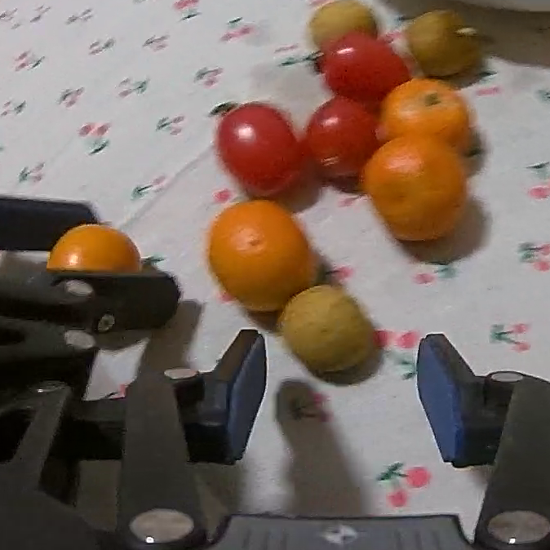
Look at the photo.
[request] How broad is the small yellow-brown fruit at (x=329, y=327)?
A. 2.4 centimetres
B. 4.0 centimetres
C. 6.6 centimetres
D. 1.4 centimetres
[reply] A
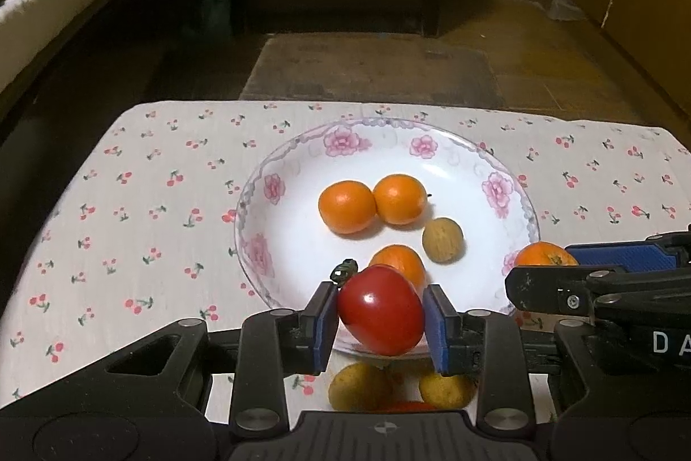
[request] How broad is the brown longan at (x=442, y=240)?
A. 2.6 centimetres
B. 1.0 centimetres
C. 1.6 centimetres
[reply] A
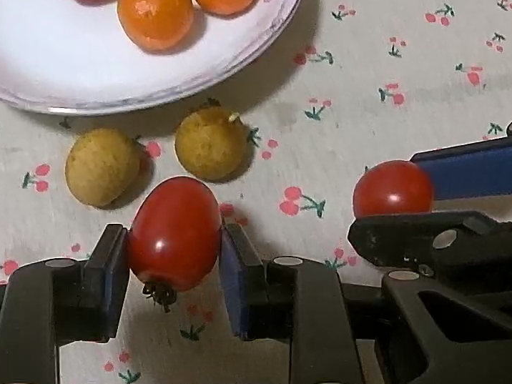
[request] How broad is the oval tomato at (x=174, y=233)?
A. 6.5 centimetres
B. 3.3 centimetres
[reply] B
